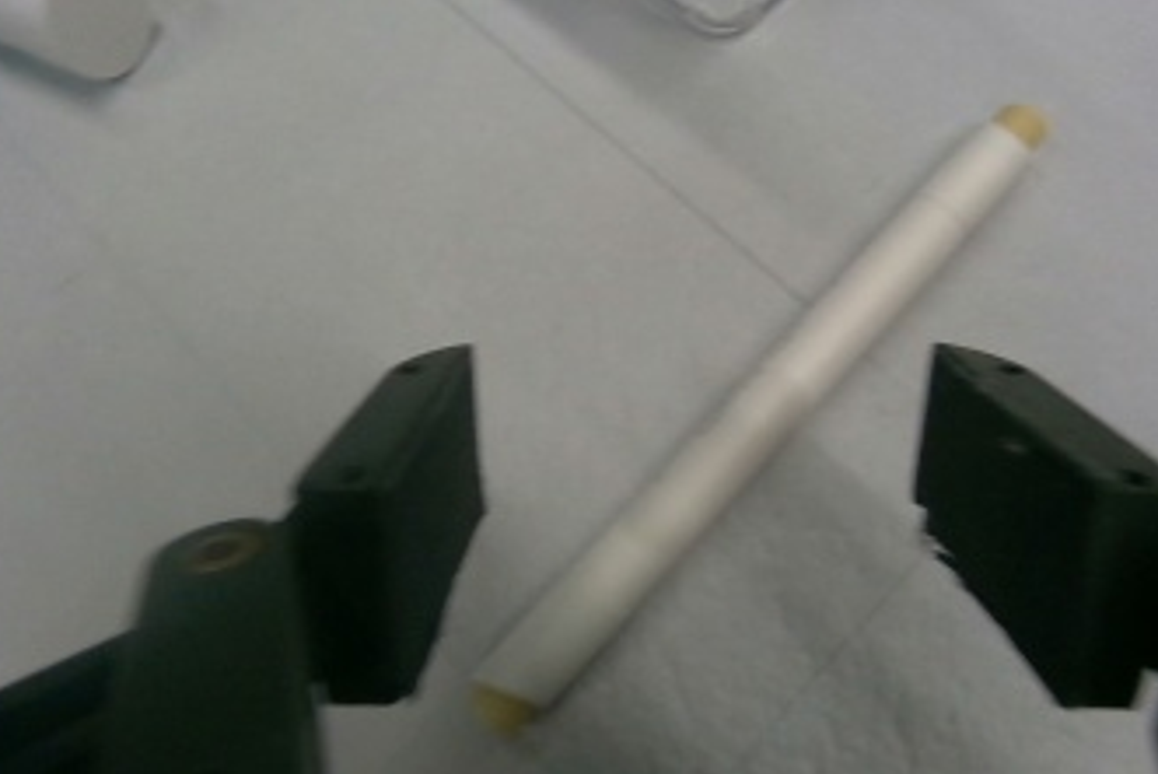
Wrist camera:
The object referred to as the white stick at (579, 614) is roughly 16 centimetres long.
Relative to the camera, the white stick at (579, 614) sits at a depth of 14 centimetres.
